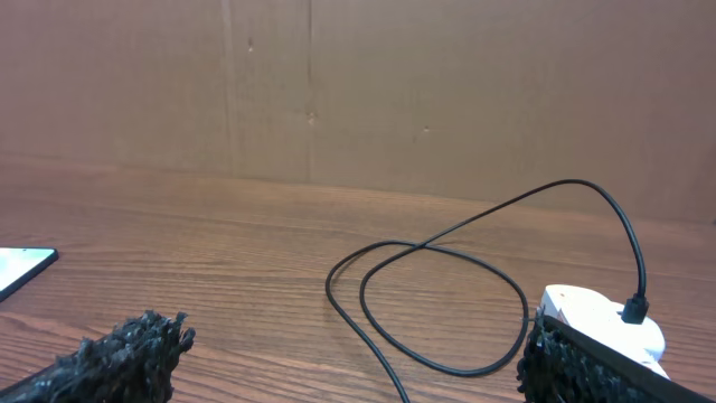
Give me the side offset to the white adapter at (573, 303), measured from the fingertips. Give it in centimeters.
=> right: 18.7 cm
Approach-axis distance from fingertips to the white adapter, please. Give it in centimeters.
=> 17.5 cm
